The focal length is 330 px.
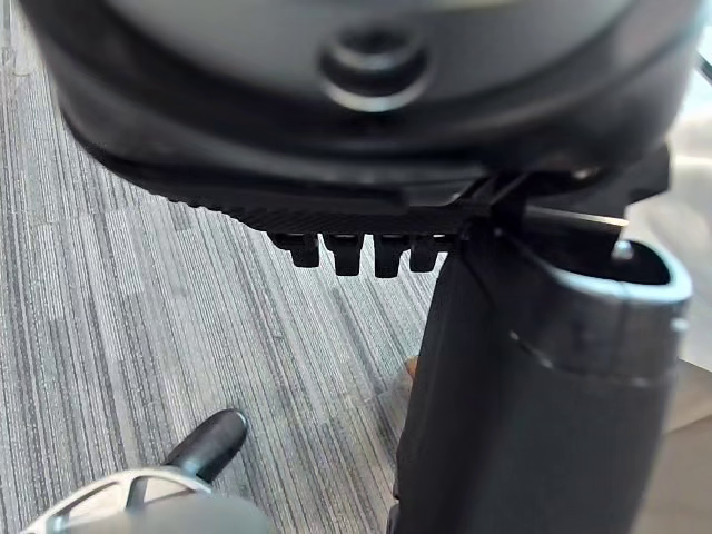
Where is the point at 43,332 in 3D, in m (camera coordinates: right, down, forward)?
(-0.532, 0.077, 0.535)

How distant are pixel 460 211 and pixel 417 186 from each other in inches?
0.56

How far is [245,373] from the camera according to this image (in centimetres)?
57.6

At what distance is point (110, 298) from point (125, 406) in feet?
0.607

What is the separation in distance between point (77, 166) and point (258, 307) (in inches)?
17.74

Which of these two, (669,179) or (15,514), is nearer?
(669,179)

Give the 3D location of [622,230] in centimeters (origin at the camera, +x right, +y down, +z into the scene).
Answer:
(3.6, -0.8, 4.8)

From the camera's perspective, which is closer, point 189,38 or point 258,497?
point 189,38

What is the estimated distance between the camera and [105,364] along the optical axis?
0.538 meters

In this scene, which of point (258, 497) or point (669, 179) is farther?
point (258, 497)

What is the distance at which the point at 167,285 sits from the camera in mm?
599

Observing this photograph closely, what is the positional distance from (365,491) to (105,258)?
60.9cm

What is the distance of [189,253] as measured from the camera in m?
0.626

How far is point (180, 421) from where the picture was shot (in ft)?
1.748

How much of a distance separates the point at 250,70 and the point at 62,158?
861 mm

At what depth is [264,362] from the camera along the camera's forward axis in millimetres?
588

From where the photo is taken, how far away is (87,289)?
0.570 m

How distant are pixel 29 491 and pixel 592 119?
2.441ft

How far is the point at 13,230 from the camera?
576mm

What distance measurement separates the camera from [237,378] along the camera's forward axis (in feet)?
1.871

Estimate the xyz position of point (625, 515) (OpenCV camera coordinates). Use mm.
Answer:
(32, 29, 42)
